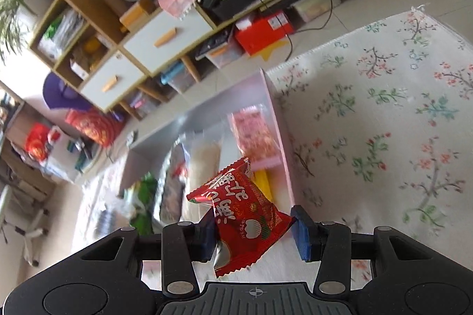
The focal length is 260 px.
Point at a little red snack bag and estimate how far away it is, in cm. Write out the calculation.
Position in the image: (243, 209)
Endpoints: (207, 181), (261, 256)
Apparent span = √((261 − 207)² + (256 − 181)²) = 92 px
Physical span ≈ 4.7 cm
Depth = focal length × physical span / apparent span = 260 × 4.7 / 92 = 13.3 cm
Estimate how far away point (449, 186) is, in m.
0.166
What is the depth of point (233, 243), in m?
0.115
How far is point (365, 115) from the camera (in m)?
0.246
